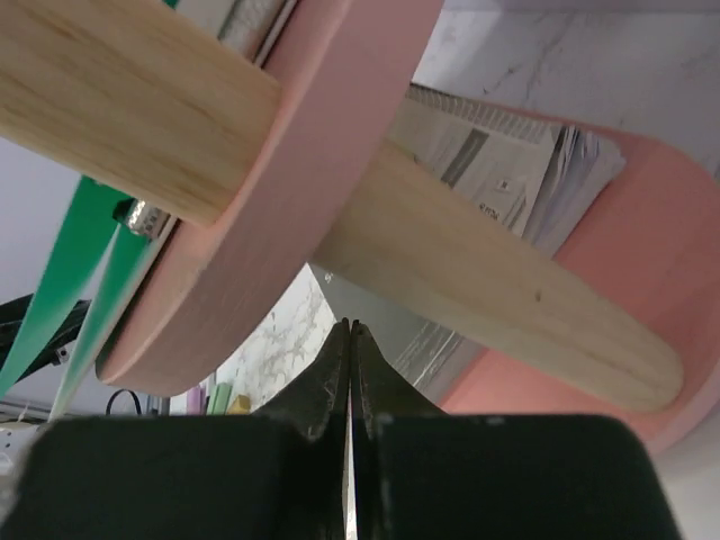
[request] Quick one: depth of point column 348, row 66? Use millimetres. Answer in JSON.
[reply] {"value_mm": 70}
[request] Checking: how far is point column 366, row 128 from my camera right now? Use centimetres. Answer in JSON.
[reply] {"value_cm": 7.3}
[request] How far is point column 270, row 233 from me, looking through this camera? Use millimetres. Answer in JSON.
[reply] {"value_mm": 74}
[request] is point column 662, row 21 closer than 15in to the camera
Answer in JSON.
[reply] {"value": true}
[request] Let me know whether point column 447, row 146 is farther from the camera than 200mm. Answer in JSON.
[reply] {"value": true}
